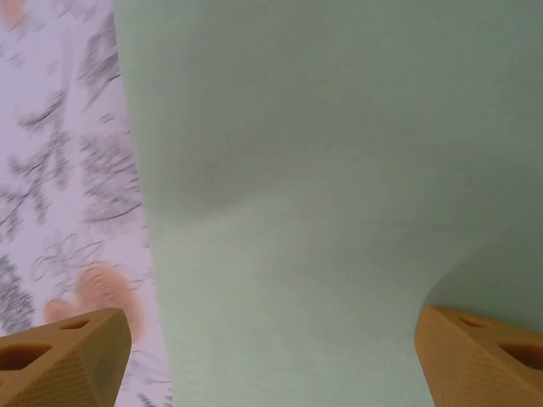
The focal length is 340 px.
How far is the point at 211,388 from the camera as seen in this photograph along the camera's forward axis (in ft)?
0.445

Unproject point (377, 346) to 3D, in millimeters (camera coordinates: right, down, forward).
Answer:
(32, 43, 100)

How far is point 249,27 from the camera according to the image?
9.5 cm

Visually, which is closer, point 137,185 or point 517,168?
point 517,168

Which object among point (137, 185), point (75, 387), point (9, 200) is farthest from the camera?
point (9, 200)

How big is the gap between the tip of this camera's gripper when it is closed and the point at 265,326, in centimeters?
2.5

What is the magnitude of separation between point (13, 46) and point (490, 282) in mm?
193

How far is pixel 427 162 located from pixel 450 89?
0.018 meters

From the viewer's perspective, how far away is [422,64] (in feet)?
0.260

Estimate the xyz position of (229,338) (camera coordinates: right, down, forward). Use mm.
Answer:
(-16, 51, 125)

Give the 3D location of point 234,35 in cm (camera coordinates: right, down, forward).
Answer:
(-1.1, -4.9, 9.7)

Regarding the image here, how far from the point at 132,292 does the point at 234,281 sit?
54 mm

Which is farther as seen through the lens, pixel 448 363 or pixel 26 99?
pixel 26 99

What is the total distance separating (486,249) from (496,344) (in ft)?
0.074

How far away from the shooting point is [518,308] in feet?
0.270

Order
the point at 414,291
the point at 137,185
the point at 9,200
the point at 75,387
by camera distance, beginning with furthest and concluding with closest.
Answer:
the point at 9,200 → the point at 137,185 → the point at 414,291 → the point at 75,387

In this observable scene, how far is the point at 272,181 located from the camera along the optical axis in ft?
0.337

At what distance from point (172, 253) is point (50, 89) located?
0.278 feet

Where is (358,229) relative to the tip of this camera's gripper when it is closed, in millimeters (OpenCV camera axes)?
(24, -27, 1)

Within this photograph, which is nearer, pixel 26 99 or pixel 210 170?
pixel 210 170

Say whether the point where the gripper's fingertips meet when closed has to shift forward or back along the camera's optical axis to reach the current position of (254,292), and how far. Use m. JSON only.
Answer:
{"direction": "forward", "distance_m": 0.022}

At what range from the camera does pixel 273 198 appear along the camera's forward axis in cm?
10.4

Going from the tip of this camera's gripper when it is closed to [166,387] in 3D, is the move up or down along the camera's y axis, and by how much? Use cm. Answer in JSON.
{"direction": "down", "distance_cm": 4.8}

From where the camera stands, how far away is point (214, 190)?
0.113 metres

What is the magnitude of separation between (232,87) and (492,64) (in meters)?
0.067

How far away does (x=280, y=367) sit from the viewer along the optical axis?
11.8 cm

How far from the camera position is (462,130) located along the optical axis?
7.9 centimetres
